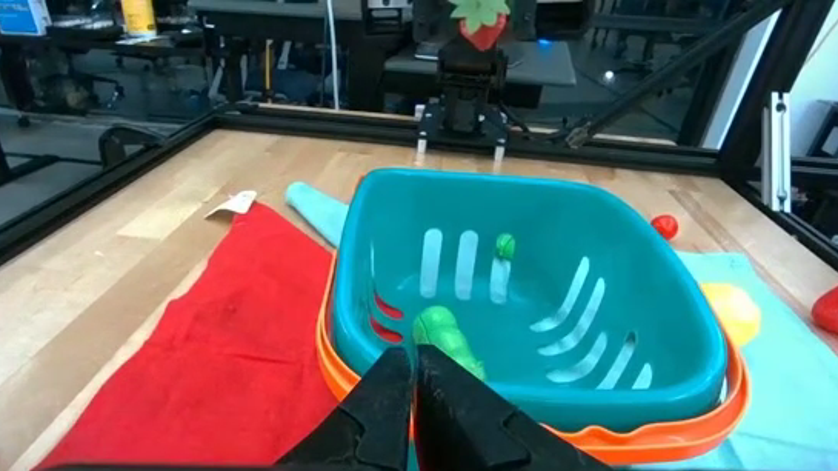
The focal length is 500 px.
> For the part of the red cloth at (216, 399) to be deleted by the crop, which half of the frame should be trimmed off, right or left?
left
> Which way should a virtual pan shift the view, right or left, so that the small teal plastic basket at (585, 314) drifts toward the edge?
left
